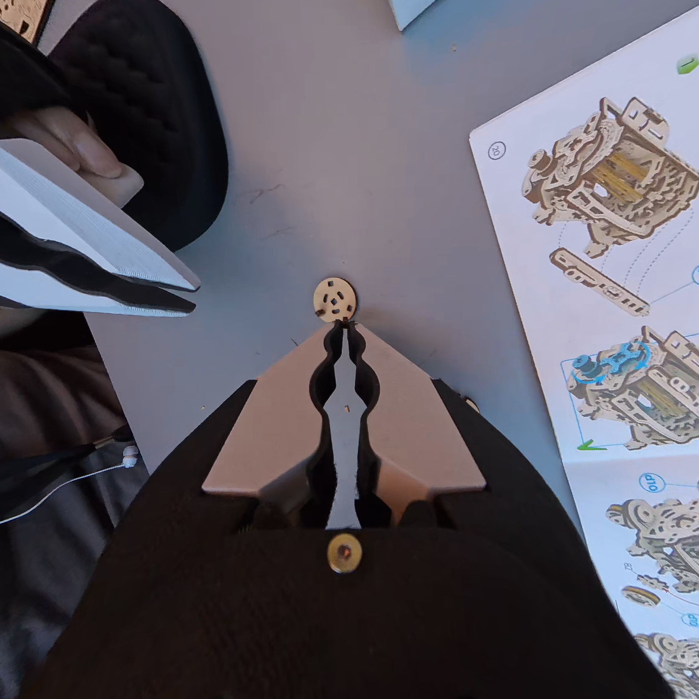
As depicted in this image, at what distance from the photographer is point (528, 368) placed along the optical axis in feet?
0.448

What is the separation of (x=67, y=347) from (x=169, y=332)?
0.260m

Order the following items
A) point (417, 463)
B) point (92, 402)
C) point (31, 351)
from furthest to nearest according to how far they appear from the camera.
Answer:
point (31, 351), point (92, 402), point (417, 463)

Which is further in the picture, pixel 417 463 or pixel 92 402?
pixel 92 402

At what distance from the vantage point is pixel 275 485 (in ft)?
0.213

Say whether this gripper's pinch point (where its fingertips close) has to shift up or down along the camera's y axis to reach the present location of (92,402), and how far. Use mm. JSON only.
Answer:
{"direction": "down", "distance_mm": 66}

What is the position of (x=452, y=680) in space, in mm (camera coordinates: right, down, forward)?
(13, 43, 38)

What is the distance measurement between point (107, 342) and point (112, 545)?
10.35 inches

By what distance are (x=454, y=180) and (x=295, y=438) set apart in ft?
0.416

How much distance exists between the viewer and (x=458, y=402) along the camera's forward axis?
0.087m

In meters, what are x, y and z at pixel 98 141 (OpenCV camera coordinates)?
(-0.101, -0.083, 0.118)

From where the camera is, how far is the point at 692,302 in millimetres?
108

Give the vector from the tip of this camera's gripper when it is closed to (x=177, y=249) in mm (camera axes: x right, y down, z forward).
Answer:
(-114, -54, 44)

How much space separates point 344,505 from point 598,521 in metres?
0.137

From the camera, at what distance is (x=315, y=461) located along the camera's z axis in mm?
71

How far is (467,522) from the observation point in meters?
0.058

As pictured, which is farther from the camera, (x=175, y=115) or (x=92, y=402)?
(x=92, y=402)

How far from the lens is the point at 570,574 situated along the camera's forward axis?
5.1cm

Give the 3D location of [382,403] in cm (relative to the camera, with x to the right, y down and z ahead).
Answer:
(1.0, 1.6, 8.6)

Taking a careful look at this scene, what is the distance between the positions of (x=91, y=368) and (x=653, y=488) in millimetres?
445

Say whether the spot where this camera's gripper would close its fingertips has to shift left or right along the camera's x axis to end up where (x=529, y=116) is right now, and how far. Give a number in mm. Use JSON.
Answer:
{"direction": "right", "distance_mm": 72}

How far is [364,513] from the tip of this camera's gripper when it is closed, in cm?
12.8

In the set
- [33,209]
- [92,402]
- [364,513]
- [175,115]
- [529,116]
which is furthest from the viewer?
[92,402]

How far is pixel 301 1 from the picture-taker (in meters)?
0.135

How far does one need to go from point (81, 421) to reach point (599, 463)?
40.3cm

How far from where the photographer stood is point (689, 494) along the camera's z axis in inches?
4.78

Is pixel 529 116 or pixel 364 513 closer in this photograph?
pixel 529 116
